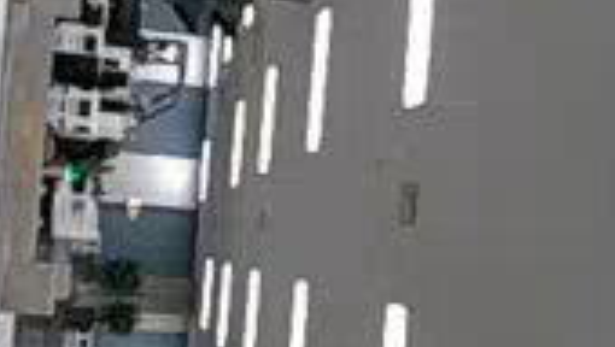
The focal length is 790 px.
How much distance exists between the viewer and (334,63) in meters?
6.402

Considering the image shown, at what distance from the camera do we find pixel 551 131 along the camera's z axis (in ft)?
10.352

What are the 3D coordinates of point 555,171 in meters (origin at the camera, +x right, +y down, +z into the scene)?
(0.952, -0.001, 3.099)

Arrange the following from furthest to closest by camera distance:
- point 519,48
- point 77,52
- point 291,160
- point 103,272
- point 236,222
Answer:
point 103,272, point 236,222, point 77,52, point 291,160, point 519,48

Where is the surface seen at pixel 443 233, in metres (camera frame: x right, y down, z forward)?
(0.685, 0.312, 4.043)

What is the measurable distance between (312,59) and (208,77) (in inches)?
218.29

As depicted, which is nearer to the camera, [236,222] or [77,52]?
[77,52]

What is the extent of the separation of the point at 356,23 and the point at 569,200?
3239mm

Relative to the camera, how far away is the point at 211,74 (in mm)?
12427

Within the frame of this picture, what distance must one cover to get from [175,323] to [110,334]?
1.058 m

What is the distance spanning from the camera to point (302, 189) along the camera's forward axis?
23.205ft

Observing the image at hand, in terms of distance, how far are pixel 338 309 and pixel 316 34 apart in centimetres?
267.4

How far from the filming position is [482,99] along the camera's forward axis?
3765 millimetres

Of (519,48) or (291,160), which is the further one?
(291,160)

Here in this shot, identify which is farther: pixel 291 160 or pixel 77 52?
pixel 77 52

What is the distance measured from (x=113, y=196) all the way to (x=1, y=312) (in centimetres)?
567.6

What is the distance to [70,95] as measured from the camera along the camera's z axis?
9251 millimetres

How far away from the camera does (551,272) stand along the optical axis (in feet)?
9.931

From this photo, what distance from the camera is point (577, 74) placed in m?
3.042

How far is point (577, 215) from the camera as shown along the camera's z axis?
2.921 metres

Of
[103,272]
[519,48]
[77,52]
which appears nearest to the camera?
[519,48]

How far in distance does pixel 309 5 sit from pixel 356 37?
1.679 meters

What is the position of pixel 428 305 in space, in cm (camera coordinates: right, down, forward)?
(62.7, 69.7, 410.2)
